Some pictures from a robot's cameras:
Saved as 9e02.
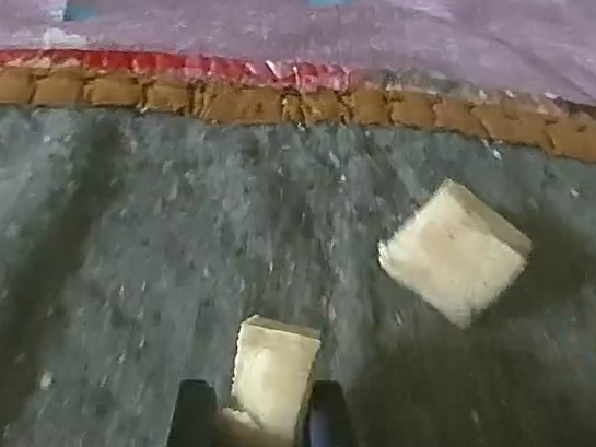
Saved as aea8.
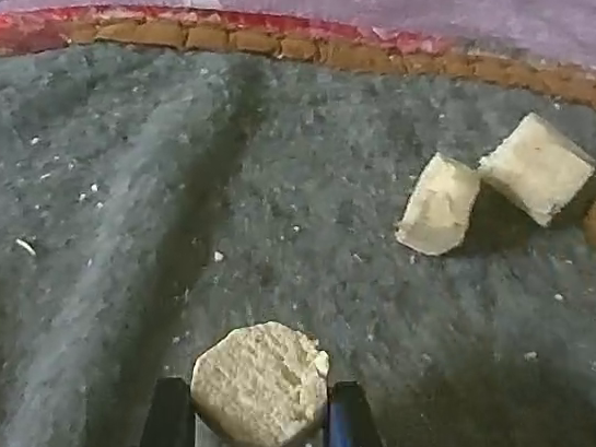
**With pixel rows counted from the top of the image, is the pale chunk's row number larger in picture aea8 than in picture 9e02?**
yes

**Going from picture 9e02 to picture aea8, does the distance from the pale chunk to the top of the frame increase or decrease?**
increase

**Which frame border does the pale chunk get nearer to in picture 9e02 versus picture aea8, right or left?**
right

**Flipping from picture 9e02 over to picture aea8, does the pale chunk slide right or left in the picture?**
left

